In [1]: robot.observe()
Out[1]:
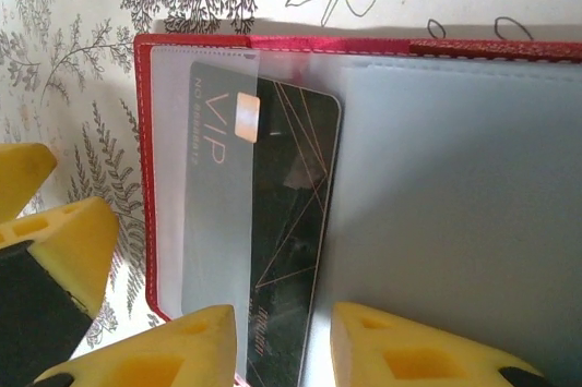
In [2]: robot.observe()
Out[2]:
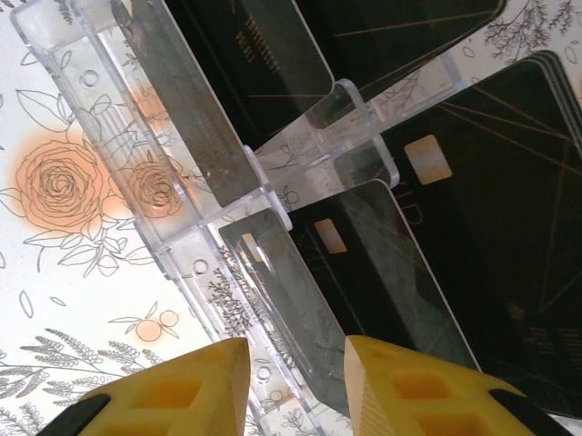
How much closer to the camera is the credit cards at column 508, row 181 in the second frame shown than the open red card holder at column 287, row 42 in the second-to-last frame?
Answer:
25 mm.
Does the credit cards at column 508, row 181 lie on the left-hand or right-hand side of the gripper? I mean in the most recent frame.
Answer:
Right.
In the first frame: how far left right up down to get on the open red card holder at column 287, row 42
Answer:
Right by 1 mm, up by 55 mm.
